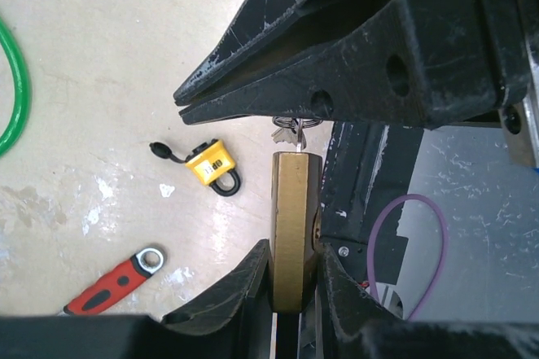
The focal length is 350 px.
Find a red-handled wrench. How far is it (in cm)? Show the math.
Pixel: (132, 273)
Edge pixels: (105, 275), (121, 299)
Apparent size = sqrt((121 - 105)^2 + (299 - 275)^2) = 29 px
Actual size ≈ 3.5 cm
Distance = focal length * actual size / apparent size = 350 * 3.5 / 29 = 42.2 cm
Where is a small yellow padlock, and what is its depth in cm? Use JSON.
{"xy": [208, 161], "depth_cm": 38.9}
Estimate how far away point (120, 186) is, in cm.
40.9
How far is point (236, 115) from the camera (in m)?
0.12
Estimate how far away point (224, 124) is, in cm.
41.1
